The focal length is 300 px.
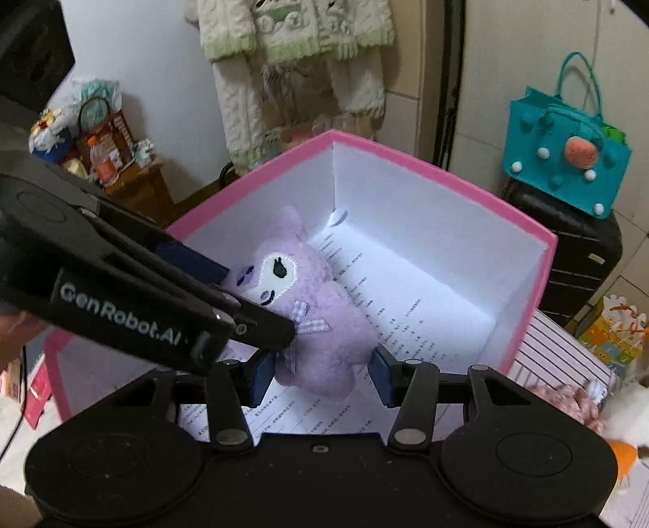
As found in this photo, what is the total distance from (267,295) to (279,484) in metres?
0.12

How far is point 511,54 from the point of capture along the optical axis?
1.580 ft

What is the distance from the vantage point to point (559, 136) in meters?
0.42

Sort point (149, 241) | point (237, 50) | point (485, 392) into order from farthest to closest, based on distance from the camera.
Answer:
point (237, 50), point (149, 241), point (485, 392)

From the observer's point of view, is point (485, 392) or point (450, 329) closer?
point (485, 392)

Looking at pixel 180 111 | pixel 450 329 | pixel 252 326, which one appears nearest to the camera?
pixel 252 326

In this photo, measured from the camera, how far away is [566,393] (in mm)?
163

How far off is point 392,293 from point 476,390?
0.20 metres

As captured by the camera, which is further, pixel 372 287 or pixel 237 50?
pixel 237 50

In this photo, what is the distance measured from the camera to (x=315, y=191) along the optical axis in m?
0.28

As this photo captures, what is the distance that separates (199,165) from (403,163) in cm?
137.1

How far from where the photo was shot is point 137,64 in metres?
0.81

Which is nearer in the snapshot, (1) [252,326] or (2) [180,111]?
(1) [252,326]

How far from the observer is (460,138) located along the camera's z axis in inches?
30.31

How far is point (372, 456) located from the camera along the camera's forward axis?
0.05 m

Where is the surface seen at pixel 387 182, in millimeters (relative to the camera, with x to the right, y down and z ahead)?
(57, -83, 241)

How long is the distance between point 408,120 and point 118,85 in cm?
109.8

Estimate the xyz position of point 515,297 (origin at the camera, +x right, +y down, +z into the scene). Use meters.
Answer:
(0.144, 0.012, 0.188)

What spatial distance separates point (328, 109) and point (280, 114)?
28.4 centimetres

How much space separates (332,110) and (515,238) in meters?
1.09

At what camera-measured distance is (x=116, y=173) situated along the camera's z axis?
2.582 ft

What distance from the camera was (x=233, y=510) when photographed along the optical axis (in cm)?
3.8

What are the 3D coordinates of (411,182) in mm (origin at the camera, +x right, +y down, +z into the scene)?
(73, -78, 222)
